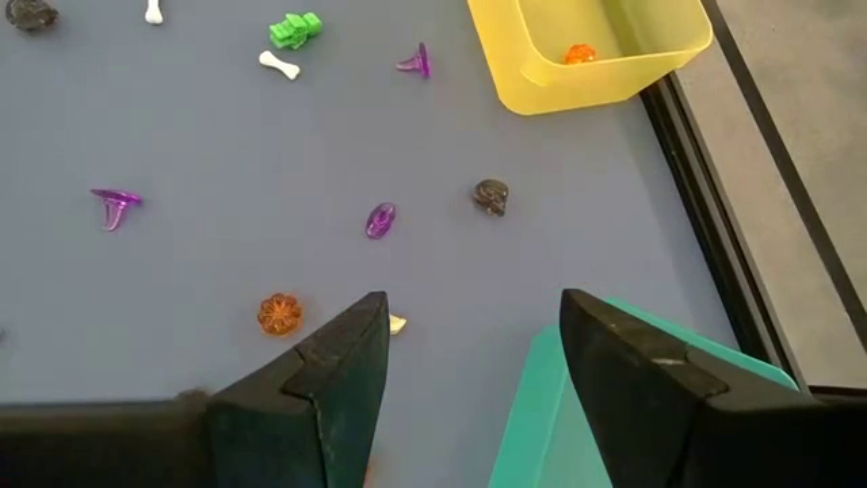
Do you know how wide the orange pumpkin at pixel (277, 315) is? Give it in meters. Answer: 0.024 meters
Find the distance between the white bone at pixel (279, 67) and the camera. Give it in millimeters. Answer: 280 millimeters
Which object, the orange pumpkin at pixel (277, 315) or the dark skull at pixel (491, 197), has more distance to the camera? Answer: The dark skull
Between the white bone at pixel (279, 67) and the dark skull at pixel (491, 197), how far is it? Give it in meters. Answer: 0.158 meters
